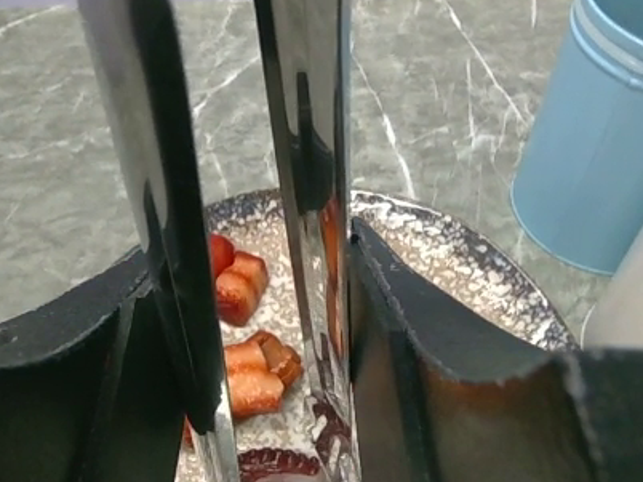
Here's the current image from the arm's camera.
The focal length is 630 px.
- how much to nudge the hand left or right for the plate at (477, 266)
[m] Format: JSON Count left as positive.
- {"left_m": -0.106}
- Estimate depth: the plate at (477, 266). [m] Format: JSON
- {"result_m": 0.354}
